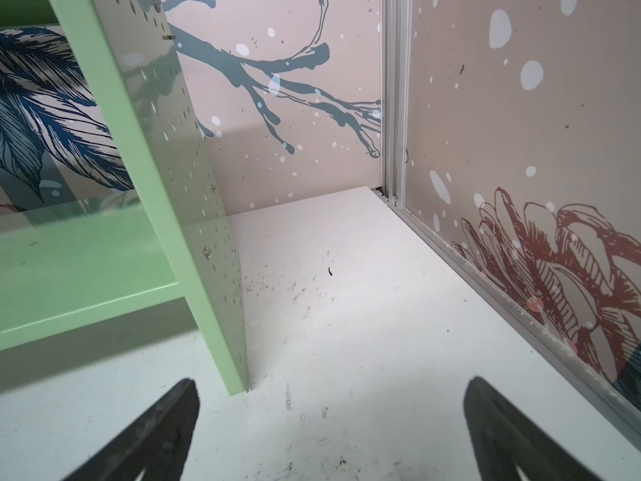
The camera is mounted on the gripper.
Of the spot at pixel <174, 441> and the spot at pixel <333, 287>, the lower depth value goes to the spot at pixel <174, 441>.
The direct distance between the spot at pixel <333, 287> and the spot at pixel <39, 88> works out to 49.9 centimetres.
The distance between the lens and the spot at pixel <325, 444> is 20.0 centimetres.
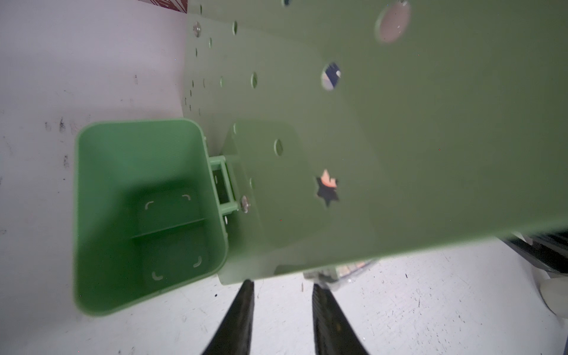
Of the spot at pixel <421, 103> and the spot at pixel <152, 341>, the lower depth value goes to the spot at pixel <421, 103>.
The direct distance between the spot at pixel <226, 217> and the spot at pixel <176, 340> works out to 10.9 centimetres.
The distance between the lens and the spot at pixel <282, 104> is 6.7 centimetres.
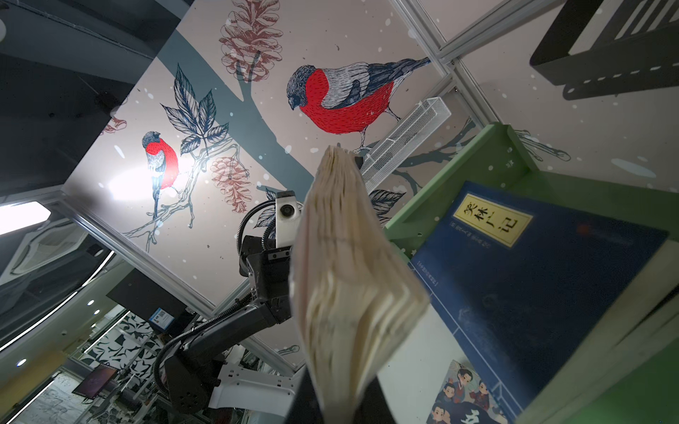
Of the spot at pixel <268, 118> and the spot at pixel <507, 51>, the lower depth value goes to the spot at pixel <507, 51>.
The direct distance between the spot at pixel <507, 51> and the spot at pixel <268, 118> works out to 58.3 centimetres.
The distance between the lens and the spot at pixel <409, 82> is 66.4 centimetres.
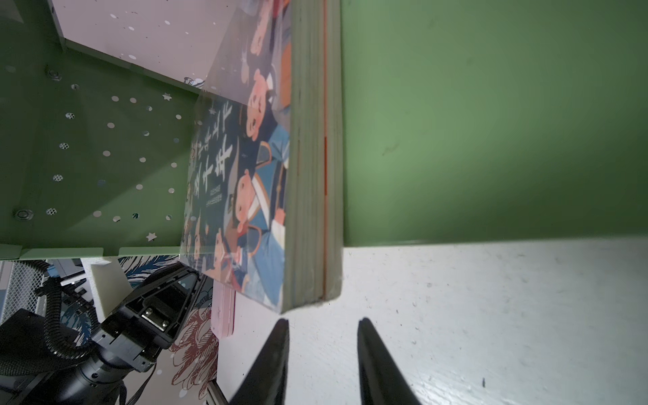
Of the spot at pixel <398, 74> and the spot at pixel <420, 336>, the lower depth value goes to the spot at pixel <398, 74>.
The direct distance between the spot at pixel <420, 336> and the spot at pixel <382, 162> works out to 17.2 centimetres.
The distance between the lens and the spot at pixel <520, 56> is 5.5 centimetres.
